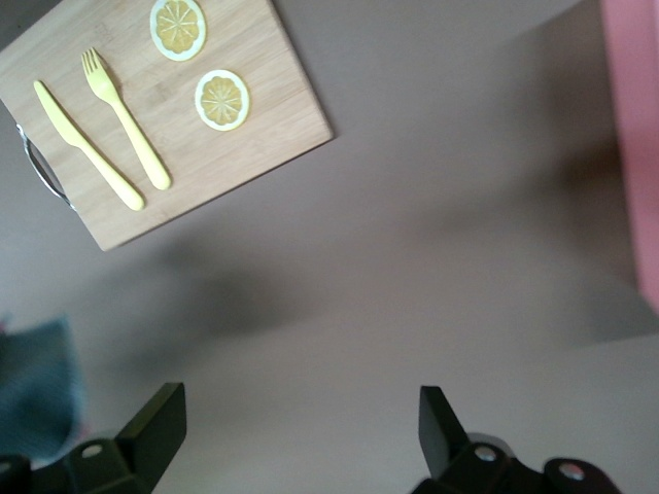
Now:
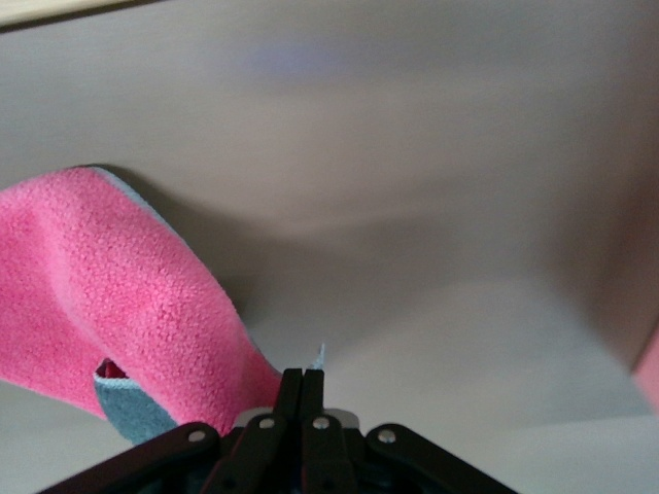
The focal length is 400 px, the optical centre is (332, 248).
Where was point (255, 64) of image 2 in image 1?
[354, 160]
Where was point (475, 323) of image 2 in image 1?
[498, 268]
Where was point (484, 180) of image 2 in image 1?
[470, 185]
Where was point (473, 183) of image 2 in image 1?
[464, 188]
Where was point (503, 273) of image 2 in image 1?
[502, 233]
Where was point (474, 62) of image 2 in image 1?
[444, 136]
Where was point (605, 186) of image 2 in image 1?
[540, 174]
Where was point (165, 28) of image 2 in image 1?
[320, 156]
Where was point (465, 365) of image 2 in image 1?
[504, 298]
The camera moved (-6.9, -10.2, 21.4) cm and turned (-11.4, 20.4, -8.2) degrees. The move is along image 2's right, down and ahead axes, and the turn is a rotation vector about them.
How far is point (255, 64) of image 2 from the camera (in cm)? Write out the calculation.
Match in image 1: (354, 160)
Lens distortion: small
Without the rotation = (354, 160) rotated by (11.4, -20.4, 8.2) degrees = (225, 59)
Shift in x = 225 - 255 = -30 px
Pixels from centre = 225 - 332 = -107 px
Depth = (focal length * move right - pixels from centre * move ahead) / shift = (400 * (-6.9) - (-107) * 21.4) / (-30) = (-2760 - (-2289.8)) / (-30) = -470.2 / (-30) = 15.7 cm
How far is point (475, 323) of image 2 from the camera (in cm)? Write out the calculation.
Match in image 1: (498, 268)
Lens distortion: small
Without the rotation = (498, 268) rotated by (11.4, -20.4, 8.2) degrees = (349, 201)
Shift in x = 349 - 475 = -126 px
Pixels from centre = 349 - 332 = 17 px
Depth = (focal length * move right - pixels from centre * move ahead) / shift = (400 * (-6.9) - 17 * 21.4) / (-126) = (-2760 - 363.8) / (-126) = -3123.8 / (-126) = 24.8 cm
